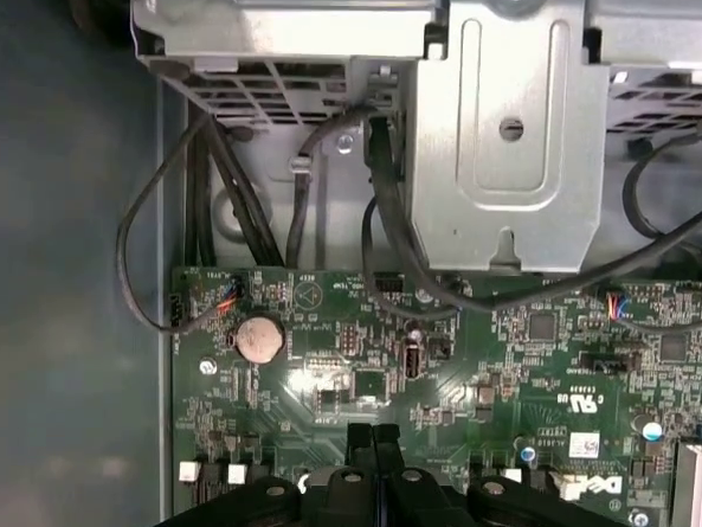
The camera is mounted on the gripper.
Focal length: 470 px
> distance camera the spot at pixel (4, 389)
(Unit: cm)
10.8cm
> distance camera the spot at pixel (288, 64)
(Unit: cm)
12.7cm
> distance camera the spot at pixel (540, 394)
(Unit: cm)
20.7cm
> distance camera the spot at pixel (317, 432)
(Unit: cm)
21.0cm
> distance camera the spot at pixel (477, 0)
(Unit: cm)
11.6cm
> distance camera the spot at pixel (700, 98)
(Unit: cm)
14.7cm
